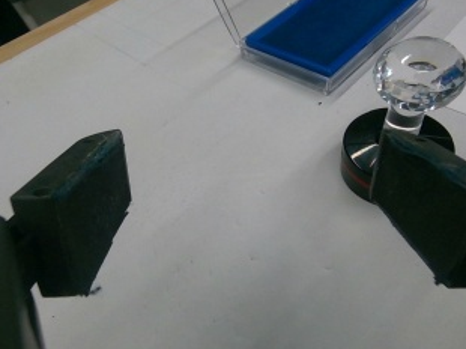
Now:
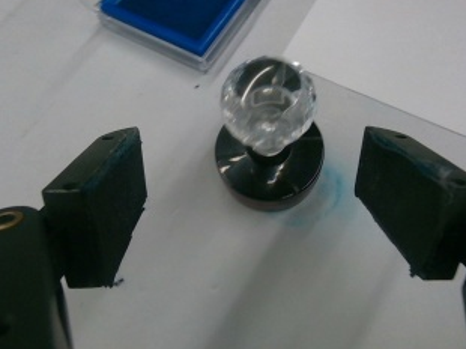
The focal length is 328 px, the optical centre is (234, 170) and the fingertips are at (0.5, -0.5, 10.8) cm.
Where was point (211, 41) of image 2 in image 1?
[339, 66]
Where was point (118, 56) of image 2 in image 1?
[250, 78]
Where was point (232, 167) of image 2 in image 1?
[362, 154]
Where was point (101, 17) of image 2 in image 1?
[244, 48]
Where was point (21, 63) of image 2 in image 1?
[171, 78]
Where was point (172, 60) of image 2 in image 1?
[298, 84]
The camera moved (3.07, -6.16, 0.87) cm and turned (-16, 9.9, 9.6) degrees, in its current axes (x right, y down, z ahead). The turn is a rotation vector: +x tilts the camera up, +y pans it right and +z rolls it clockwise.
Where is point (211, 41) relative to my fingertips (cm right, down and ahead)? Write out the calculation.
Match in image 1: (339, 66)
Lens distortion: small
Without the rotation = (339, 66) rotated by (16, -9.9, -9.6) degrees = (261, -55)
Parallax in y = -55 - 41 = -96 px
Pixels from centre = -55 - 170 = -225 px
Depth = (focal length × move down - pixels from centre × move ahead) / parallax = (328 × (-6.16) - (-225) × 0.87) / (-96) = (-2020.48 - (-195.75)) / (-96) = -1824.73 / (-96) = 19.0 cm
Right of the camera = (x - centre x) × depth / focal length = (211 - 234) × 19.0 / 328 = -1.3 cm
Down from the camera = (y - centre y) × depth / focal length = (41 - 170) × 19.0 / 328 = -7.5 cm
Offset = (right, down, depth) - fingertips = (-1.3, -7.5, 19.0) - (0.5, -0.5, 10.8) = (-1.8, -7.0, 8.2) cm
Between the fingers? no
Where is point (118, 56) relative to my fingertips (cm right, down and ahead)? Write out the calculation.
Match in image 1: (250, 78)
Lens distortion: small
Without the rotation = (250, 78) rotated by (16, -9.9, -9.6) degrees = (165, -30)
Parallax in y = -30 - 56 = -86 px
Pixels from centre = -30 - 170 = -200 px
Depth = (focal length × move down - pixels from centre × move ahead) / parallax = (328 × (-6.16) - (-200) × 0.87) / (-86) = (-2020.48 - (-174)) / (-86) = -1846.48 / (-86) = 21.5 cm
Right of the camera = (x - centre x) × depth / focal length = (118 - 234) × 21.5 / 328 = -7.6 cm
Down from the camera = (y - centre y) × depth / focal length = (56 - 170) × 21.5 / 328 = -7.5 cm
Offset = (right, down, depth) - fingertips = (-7.6, -7.5, 21.5) - (0.5, -0.5, 10.8) = (-8.1, -7.0, 10.7) cm
Between the fingers? no
